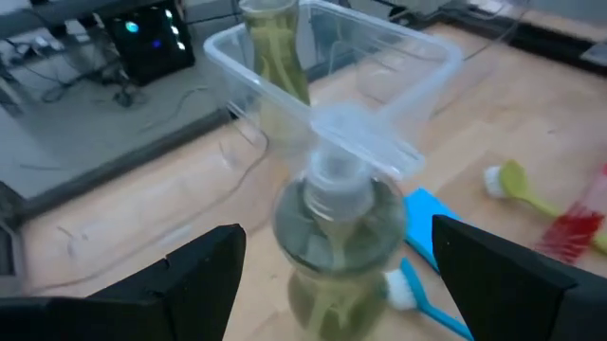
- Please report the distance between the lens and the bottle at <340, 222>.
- 132 millimeters.
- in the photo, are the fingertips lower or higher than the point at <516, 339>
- Higher.
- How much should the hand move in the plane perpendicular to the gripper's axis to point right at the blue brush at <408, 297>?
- 82 millimeters to the right, then 145 millimeters down.
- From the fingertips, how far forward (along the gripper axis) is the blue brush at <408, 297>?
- 126 millimeters.
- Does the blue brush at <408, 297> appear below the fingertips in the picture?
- Yes.
